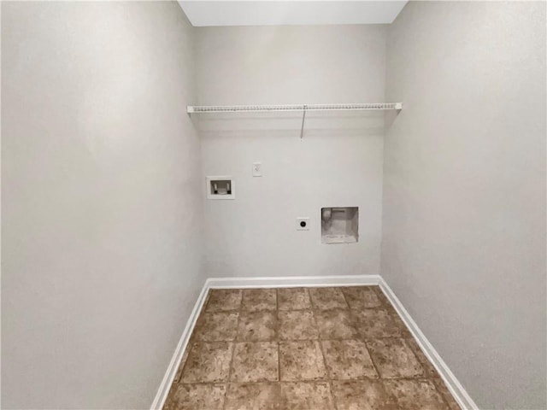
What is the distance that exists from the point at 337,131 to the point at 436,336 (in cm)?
169

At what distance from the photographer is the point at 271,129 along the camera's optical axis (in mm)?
2516

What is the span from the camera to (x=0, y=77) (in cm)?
63

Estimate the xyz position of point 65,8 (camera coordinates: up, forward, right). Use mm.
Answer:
(575, 845, -610)

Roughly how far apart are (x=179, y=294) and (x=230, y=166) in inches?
46.1

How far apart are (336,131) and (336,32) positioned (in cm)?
79

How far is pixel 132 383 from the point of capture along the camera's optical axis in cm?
124

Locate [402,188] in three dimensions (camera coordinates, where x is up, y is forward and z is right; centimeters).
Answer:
(13, 220, 98)

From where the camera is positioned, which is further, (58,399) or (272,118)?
(272,118)

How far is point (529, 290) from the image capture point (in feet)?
3.59

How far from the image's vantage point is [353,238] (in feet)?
8.93

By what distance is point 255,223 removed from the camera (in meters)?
2.66

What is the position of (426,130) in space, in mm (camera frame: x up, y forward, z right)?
(467, 1800, 959)

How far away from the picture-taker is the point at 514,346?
3.84ft

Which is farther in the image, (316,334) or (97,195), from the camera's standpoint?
(316,334)

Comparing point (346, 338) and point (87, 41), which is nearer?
point (87, 41)

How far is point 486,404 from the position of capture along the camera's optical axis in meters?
1.32

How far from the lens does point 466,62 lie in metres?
1.40

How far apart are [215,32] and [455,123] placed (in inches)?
76.6

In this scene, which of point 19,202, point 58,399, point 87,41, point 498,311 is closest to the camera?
point 19,202

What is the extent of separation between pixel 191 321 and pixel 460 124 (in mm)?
2144

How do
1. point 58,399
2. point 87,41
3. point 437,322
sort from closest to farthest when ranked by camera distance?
point 58,399 < point 87,41 < point 437,322

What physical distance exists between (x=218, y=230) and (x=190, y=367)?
1.18 metres
